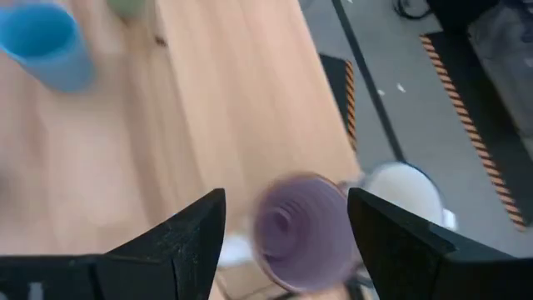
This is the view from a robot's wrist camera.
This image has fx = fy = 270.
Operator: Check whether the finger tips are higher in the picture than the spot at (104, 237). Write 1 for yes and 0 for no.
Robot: 1
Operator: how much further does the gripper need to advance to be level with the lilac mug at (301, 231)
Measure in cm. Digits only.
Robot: 11.9
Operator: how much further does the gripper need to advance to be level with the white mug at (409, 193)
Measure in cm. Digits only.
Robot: 11.1
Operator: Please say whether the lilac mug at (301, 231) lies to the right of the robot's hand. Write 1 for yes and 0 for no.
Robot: 1
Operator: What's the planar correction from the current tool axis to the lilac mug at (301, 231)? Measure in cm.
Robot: right: 2.4, down: 10.6
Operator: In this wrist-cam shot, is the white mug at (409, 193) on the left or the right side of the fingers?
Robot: right
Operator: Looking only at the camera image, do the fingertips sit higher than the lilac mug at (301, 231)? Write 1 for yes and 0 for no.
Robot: 1
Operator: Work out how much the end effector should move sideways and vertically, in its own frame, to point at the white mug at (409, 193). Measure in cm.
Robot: right: 11.4, down: 6.1
